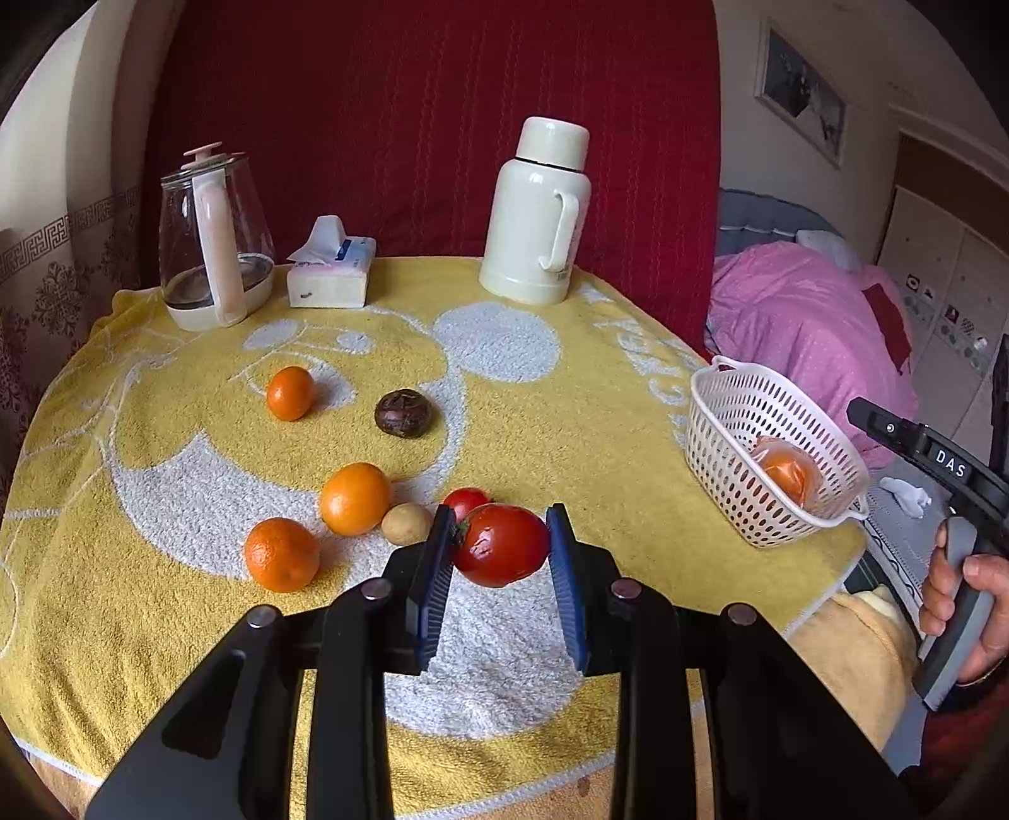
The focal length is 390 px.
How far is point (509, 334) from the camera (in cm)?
39.9
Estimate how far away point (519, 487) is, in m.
0.256
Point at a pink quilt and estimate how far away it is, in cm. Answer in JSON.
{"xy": [786, 311], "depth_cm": 97.8}
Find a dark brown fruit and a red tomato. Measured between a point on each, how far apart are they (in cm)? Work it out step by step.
Dark brown fruit: pixel (404, 414), depth ≈ 26.3 cm
Red tomato: pixel (506, 542), depth ≈ 10.4 cm
Offset in the image plane ≈ 7.7 cm
Depth offset = 26.3 - 10.4 = 15.9 cm
Distance = sqrt(offset in the image plane^2 + depth offset^2) = sqrt(7.7^2 + 15.9^2) = 17.7 cm
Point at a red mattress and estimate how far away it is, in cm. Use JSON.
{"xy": [379, 115], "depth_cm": 68.6}
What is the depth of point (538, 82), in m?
0.745
